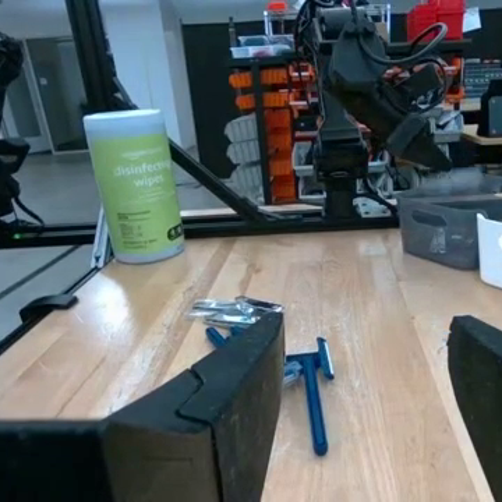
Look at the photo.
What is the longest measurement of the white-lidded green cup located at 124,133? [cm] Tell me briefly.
Roughly 21 cm.

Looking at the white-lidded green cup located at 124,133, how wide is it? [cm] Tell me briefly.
Maybe 10 cm.

